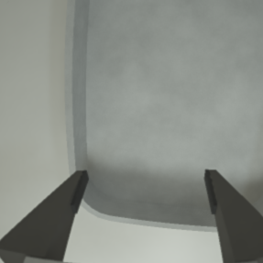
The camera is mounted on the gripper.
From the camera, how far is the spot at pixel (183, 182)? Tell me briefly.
Looks like 10.6 in.
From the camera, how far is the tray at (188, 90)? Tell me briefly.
Looks like 9.3 in.
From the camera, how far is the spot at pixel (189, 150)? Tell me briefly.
Looks like 10.1 in.
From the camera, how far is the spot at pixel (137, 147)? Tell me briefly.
Looks like 10.5 in.
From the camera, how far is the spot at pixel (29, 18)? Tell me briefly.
Looks like 9.6 in.
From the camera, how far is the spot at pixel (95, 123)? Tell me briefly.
Looks like 10.5 in.
